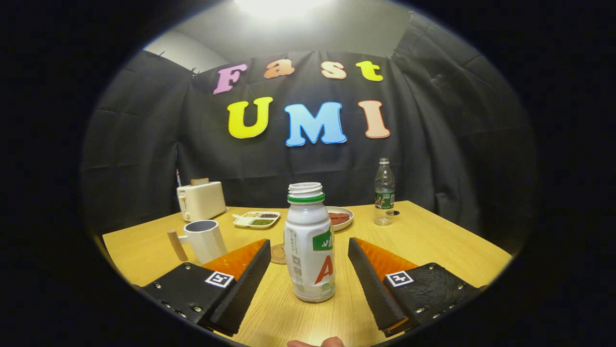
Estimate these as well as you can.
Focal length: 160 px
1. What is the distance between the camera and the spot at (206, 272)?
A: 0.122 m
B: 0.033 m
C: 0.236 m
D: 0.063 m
D
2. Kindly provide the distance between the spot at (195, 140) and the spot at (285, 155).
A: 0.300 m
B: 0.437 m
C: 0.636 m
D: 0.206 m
C
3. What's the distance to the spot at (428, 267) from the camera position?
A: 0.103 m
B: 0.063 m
B
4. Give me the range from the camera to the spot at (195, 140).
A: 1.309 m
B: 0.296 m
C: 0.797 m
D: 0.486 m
C
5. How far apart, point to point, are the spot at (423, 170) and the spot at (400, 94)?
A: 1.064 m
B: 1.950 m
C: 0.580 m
C
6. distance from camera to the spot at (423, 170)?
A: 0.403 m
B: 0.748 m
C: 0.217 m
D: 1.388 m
B
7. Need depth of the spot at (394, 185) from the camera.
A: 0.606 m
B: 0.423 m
B
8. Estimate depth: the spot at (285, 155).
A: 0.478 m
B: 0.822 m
B
